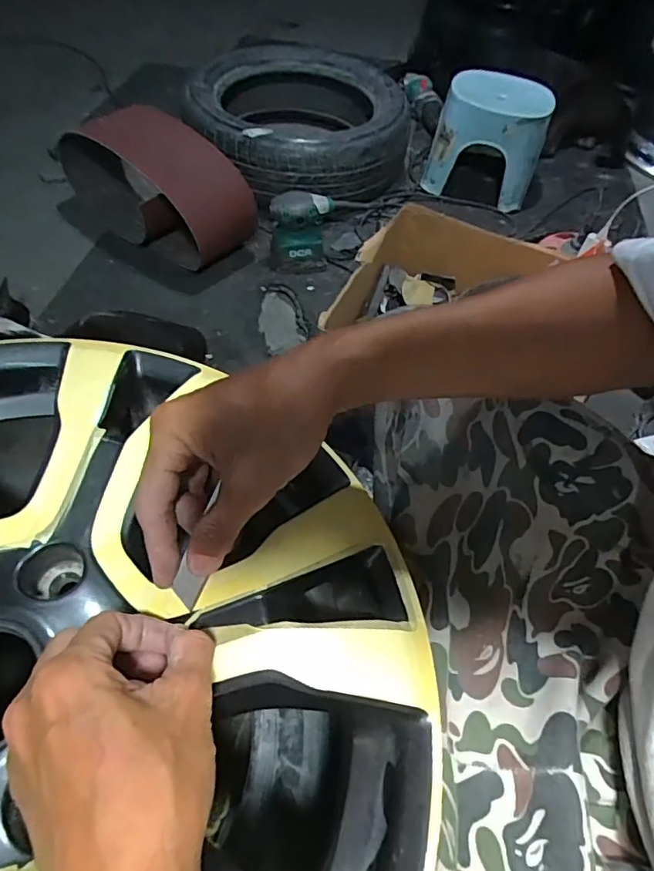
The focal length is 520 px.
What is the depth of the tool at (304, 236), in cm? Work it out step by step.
Edge pixels: (299, 191), (299, 271)
Physical size parallel to the image plane ~ 16.1 cm
Size in pixels = 271 - 191 = 80 px
Depth = focal length * physical size / size in pixels = 520 * 16.1 / 80 = 104.7 cm
